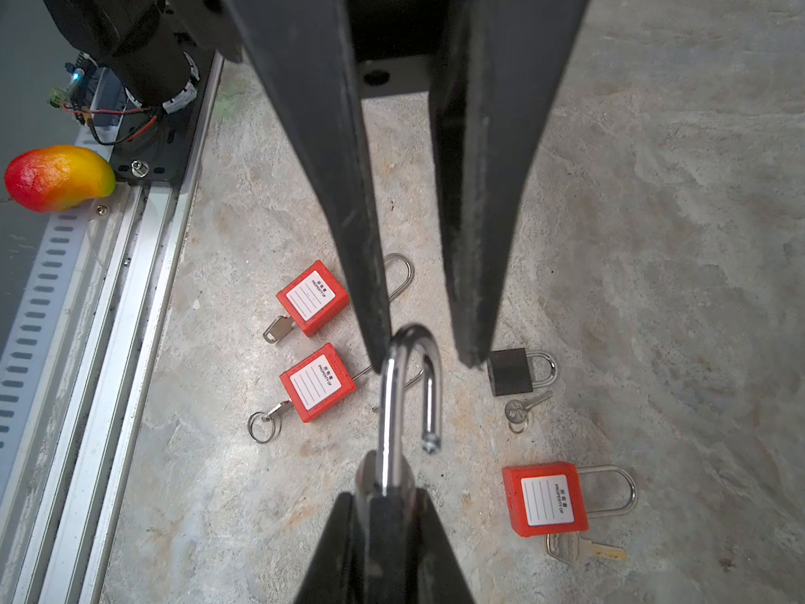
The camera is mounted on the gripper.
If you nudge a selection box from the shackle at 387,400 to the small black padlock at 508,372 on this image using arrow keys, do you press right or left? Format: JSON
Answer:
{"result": "right"}
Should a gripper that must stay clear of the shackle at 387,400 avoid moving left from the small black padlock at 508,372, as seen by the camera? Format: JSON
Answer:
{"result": "yes"}
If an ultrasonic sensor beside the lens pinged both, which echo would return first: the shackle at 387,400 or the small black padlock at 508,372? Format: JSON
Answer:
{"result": "the shackle"}
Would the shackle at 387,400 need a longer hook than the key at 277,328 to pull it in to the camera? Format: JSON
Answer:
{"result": "no"}
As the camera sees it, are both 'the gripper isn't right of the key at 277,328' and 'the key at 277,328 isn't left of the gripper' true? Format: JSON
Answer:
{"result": "no"}
